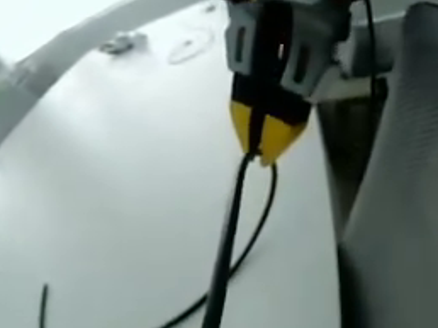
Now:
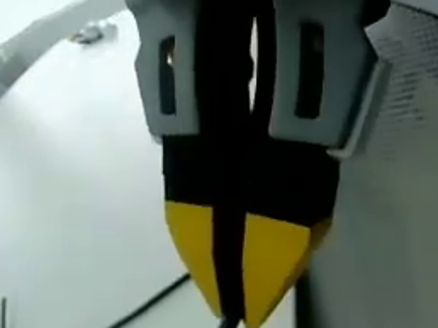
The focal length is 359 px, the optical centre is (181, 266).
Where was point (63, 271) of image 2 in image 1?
[104, 274]
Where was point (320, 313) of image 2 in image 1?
[363, 313]
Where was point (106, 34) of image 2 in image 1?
[136, 44]
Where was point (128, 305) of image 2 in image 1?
[171, 307]
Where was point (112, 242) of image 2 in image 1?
[154, 246]
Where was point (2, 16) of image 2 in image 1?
[30, 27]
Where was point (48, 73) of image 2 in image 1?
[79, 83]
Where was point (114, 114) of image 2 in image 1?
[150, 122]
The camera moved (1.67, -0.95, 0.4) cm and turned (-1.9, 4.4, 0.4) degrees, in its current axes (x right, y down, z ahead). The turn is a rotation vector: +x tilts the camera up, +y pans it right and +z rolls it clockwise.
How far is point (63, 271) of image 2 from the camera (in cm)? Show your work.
Same point in image 1: (104, 274)
Lens distortion: too large to triangulate
Depth by eye ≈ 43.7 cm
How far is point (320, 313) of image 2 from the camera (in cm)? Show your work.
Same point in image 1: (363, 313)
Lens distortion: too large to triangulate
Depth by eye ≈ 27.9 cm
